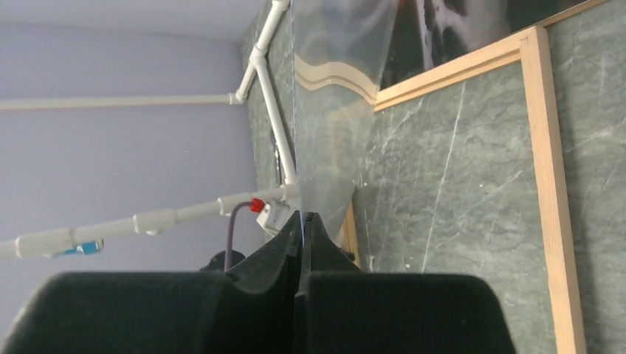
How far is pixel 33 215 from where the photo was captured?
73.4 centimetres

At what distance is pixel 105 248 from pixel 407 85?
2.676ft

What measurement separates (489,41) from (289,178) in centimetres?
47.7

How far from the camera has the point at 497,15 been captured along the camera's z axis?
12.37 inches

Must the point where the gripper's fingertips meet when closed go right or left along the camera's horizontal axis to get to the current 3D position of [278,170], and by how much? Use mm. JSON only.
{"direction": "left", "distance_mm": 96}

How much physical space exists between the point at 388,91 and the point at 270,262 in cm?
40.1

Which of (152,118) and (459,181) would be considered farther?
(152,118)

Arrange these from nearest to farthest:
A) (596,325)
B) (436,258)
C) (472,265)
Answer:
(596,325), (472,265), (436,258)

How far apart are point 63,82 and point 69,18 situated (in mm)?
149

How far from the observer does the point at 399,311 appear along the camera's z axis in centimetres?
3.1

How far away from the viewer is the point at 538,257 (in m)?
0.311

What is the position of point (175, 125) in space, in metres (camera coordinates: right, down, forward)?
(-0.401, -0.141, 0.892)

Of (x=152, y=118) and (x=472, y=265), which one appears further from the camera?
(x=152, y=118)

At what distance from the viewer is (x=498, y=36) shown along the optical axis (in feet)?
1.032

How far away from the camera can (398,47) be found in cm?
42.7

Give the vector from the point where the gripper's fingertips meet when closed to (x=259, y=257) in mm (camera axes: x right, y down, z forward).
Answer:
(-11, 4, -60)

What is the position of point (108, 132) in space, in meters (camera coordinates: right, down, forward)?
(-0.537, -0.110, 0.812)

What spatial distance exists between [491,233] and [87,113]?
2.986ft

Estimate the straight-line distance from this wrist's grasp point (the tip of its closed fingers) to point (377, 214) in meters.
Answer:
0.377

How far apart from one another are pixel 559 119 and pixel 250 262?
313 millimetres

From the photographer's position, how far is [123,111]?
0.829 meters

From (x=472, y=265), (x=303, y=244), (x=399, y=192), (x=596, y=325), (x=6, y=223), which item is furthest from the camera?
(x=6, y=223)

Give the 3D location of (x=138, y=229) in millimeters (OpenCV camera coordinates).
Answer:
(-304, 91, 536)

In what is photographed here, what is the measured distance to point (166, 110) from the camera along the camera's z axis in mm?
881

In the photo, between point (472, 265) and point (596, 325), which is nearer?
point (596, 325)

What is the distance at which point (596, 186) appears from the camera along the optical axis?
265mm

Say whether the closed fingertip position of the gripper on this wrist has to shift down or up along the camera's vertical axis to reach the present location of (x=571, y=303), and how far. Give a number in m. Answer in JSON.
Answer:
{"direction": "down", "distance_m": 0.091}
